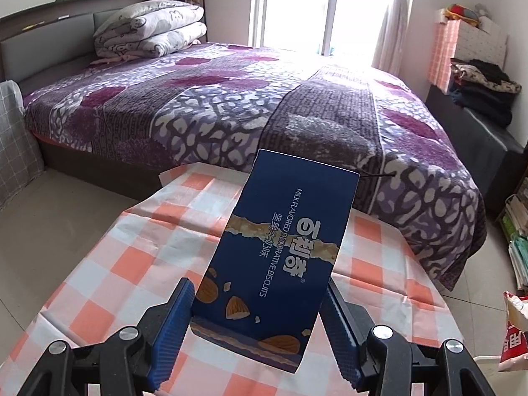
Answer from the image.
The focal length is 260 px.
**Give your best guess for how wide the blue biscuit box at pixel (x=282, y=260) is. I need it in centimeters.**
about 5.1 cm

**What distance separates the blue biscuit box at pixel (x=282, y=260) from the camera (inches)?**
about 4.3 in

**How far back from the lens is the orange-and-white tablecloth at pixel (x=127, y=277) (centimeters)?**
about 33.9 cm

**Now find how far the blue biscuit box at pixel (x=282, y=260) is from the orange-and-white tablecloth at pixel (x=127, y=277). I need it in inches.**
about 12.3 in

